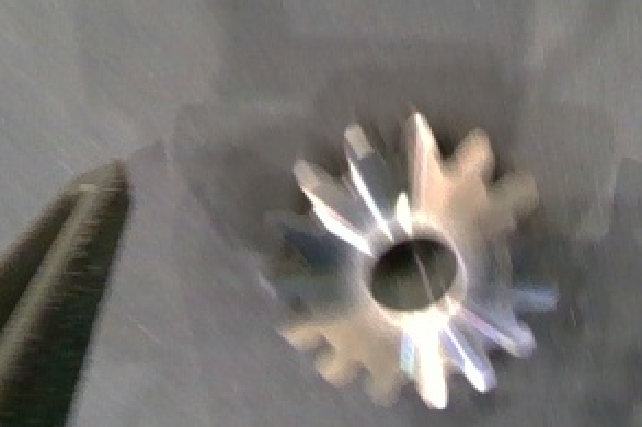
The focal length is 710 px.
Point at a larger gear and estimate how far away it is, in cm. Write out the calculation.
Position in the image: (413, 224)
Opposite edges: (393, 165), (434, 407)
Span in the image = √((434 - 393)² + (407 - 165)²) = 245 px
Physical span ≈ 4.5 cm
Depth = focal length × physical span / span in the image = 710 × 4.5 / 245 = 13.0 cm
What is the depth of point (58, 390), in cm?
9.2
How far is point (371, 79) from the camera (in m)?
0.142
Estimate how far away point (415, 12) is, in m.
0.138
